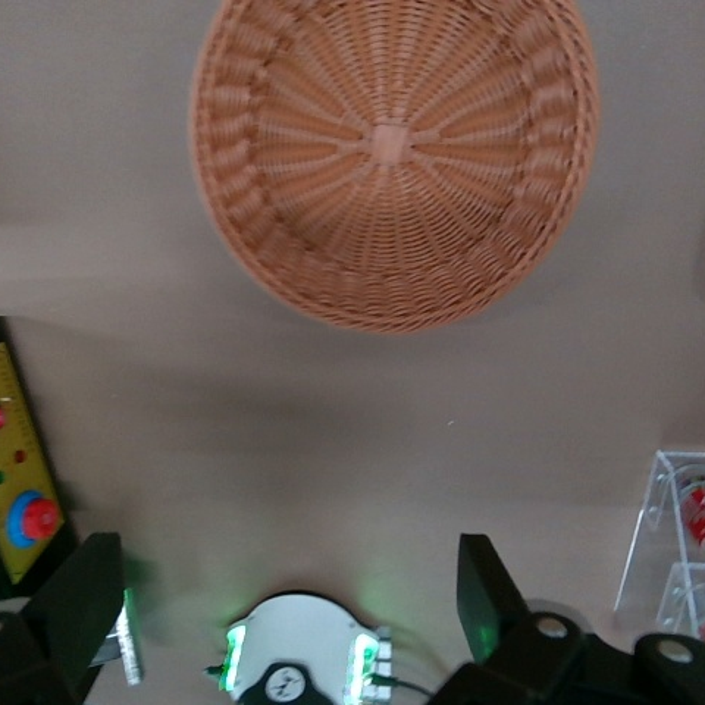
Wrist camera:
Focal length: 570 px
How far forward, along the gripper's axis, is the basket @ (392, 154) from the tips of the jaws?
1: 9 in
2: 6 in
3: 18 in
4: 13 in
4
State the lateral offset of the basket @ (392, 154) with respect to the gripper tips.
1: right by 2 in
2: left by 2 in
1
Along the tool's up/down axis, how far is the basket @ (392, 154) from the gripper's pointing line?
1: up by 7 in
2: down by 7 in
1
